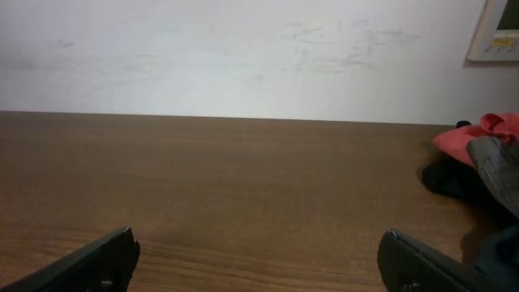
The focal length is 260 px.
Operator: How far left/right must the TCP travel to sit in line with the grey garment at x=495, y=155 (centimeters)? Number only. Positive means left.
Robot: -31.6
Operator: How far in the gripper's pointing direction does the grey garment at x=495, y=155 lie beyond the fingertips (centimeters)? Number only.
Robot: 24.1
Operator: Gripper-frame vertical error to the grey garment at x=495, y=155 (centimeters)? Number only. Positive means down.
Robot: 8.6
